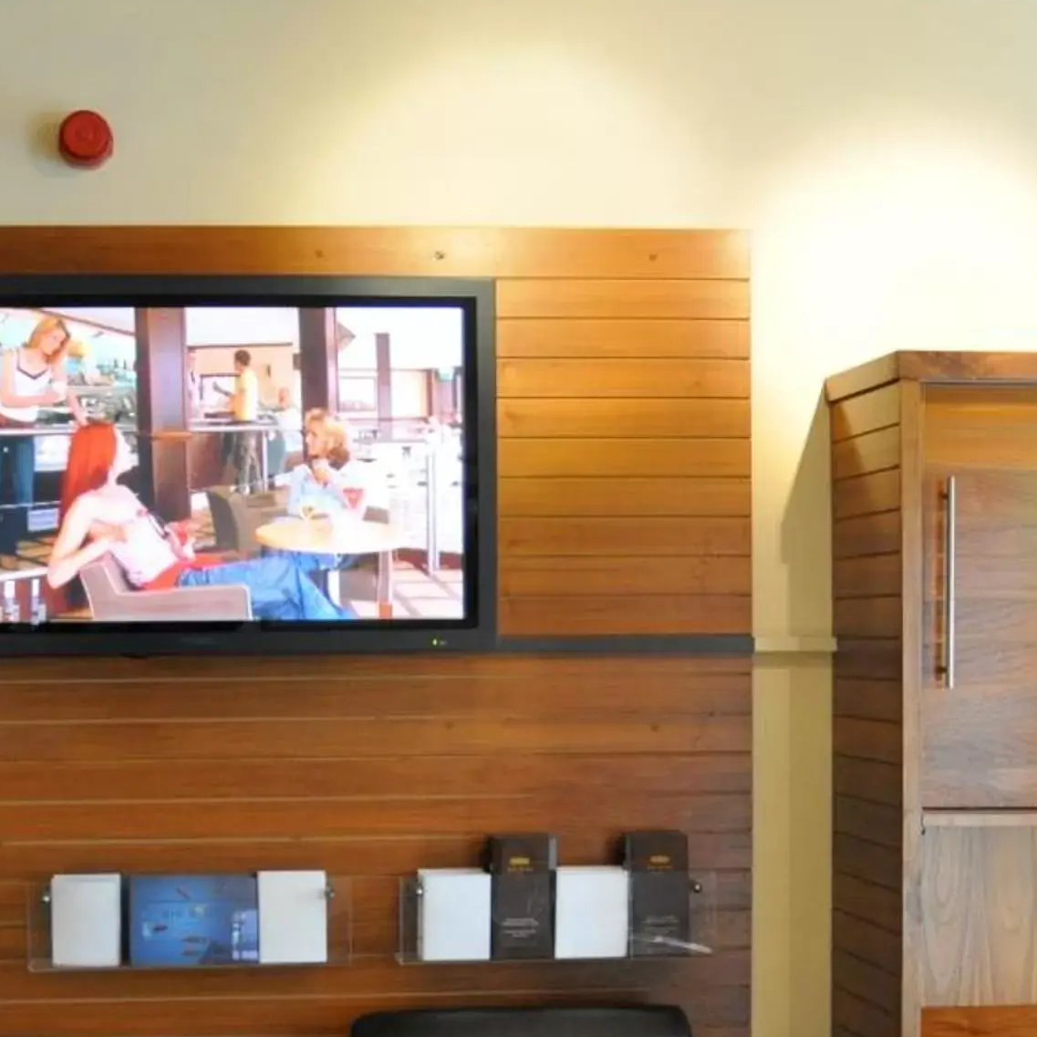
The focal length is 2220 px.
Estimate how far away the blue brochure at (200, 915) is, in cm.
416.4
